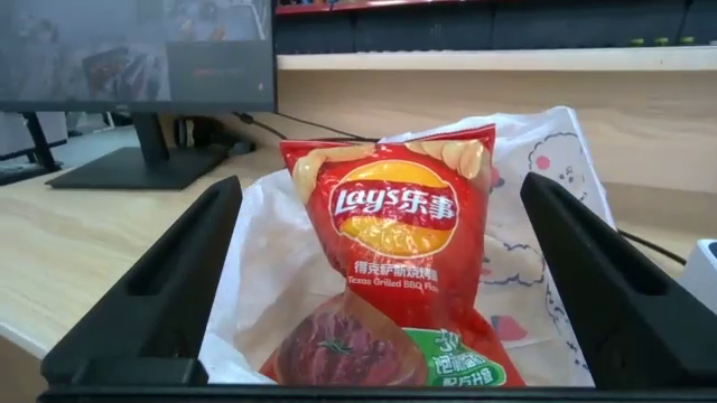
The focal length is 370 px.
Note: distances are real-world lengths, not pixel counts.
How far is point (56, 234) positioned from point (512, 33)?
74.42 inches

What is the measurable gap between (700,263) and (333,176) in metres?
0.25

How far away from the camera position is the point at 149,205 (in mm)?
531

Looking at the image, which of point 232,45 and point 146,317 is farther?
point 232,45

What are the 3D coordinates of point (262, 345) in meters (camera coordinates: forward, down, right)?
(0.221, 0.086, -0.056)

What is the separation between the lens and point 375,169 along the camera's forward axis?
24.9 centimetres

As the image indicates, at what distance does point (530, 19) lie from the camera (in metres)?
1.67

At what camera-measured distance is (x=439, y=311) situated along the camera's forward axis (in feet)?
0.63

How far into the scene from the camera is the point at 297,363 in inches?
7.94

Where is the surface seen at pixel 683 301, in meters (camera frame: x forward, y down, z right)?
(0.072, 0.020, 0.066)

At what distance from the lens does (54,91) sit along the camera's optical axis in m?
0.60

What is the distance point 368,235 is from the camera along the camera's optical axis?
20.6cm

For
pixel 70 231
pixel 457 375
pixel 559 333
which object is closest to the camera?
pixel 457 375

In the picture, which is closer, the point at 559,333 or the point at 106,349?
the point at 106,349

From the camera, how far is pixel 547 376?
0.707ft

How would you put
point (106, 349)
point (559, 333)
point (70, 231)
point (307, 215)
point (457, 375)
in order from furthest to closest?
point (70, 231) > point (307, 215) > point (559, 333) > point (457, 375) > point (106, 349)

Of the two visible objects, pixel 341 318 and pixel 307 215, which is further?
pixel 307 215

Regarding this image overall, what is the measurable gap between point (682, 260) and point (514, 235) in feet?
0.71

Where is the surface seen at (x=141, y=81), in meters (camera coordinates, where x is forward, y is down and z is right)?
(0.590, -0.199, -0.347)

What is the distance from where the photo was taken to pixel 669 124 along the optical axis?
1.545ft

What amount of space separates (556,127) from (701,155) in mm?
351

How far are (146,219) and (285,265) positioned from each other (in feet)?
1.07

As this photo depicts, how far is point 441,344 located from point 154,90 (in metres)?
0.61
